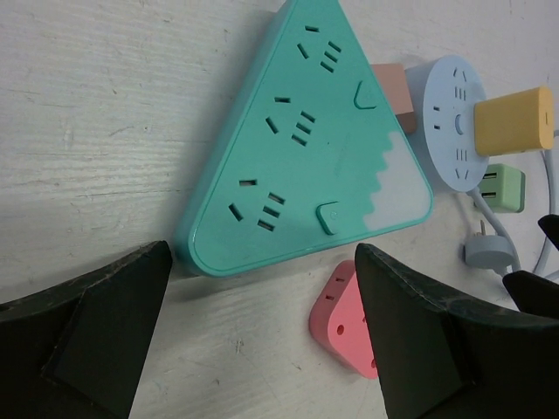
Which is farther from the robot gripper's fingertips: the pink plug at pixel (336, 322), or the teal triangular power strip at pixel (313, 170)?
pink plug
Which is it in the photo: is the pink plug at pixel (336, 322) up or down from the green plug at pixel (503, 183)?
down
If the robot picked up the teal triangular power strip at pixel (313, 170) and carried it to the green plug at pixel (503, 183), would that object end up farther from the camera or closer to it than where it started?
farther
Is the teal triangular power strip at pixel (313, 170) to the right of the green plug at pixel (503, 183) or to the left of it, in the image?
left
